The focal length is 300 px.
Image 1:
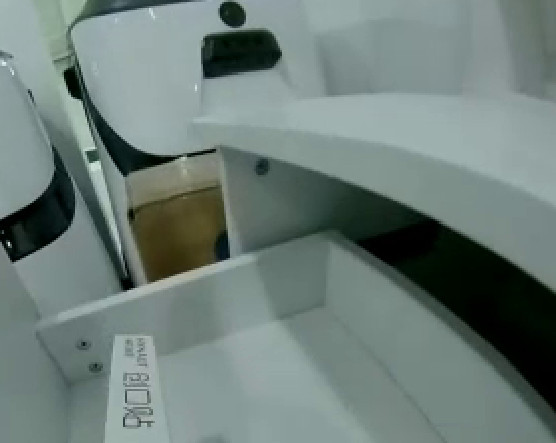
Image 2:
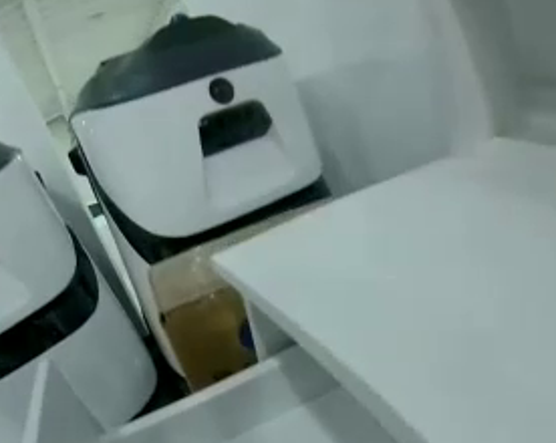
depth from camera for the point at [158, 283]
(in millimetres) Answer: 414 millimeters.
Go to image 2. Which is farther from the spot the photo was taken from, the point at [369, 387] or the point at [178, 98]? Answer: The point at [178, 98].
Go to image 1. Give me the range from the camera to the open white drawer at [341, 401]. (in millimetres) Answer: 231 millimeters.
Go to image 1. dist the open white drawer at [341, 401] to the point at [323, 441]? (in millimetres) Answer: 40 millimeters.
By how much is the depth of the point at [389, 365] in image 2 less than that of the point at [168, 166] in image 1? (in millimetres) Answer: 307 millimeters.
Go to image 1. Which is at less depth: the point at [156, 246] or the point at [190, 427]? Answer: The point at [190, 427].
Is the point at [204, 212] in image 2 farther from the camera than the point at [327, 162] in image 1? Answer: Yes.
